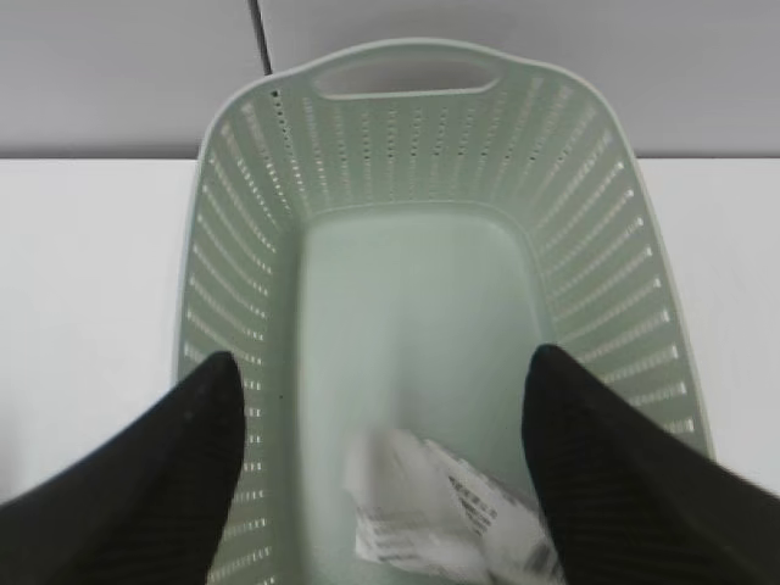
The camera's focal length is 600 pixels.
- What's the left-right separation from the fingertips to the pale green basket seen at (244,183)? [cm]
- 5 centimetres left
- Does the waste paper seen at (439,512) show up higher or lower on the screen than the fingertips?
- lower
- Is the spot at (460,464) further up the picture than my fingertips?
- no
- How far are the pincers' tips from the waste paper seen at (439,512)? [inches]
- 6 inches
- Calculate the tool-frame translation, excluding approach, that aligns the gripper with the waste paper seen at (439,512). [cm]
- 2 centimetres right, 11 centimetres down
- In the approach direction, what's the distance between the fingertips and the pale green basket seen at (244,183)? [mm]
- 119 millimetres
